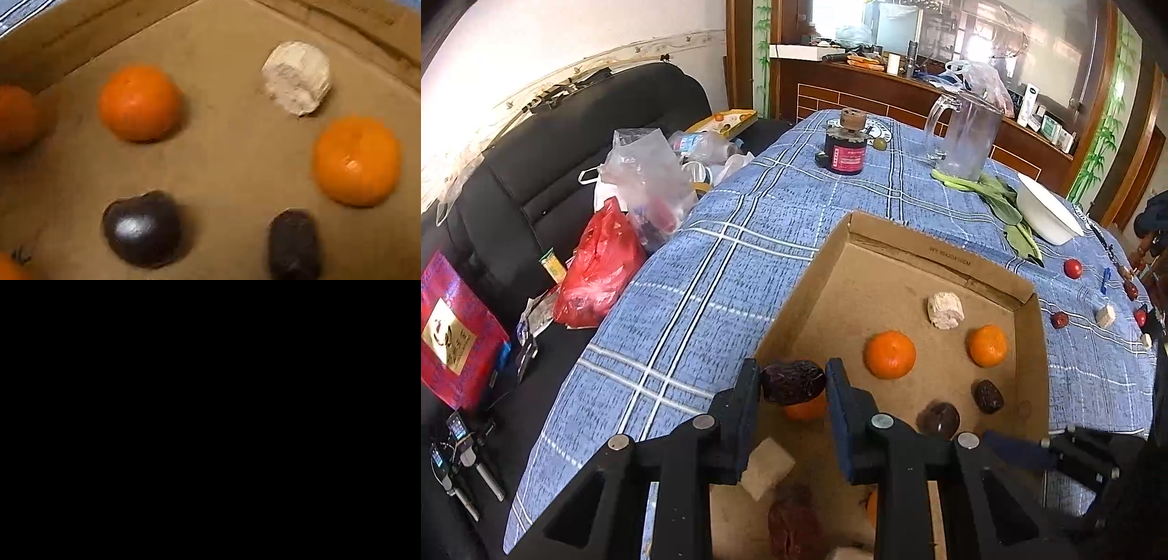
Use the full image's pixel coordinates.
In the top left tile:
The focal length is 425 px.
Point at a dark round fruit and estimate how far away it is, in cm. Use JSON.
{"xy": [142, 227], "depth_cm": 13.5}
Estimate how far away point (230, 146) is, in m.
0.173
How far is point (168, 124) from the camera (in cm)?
17.1
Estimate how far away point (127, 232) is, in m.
0.136
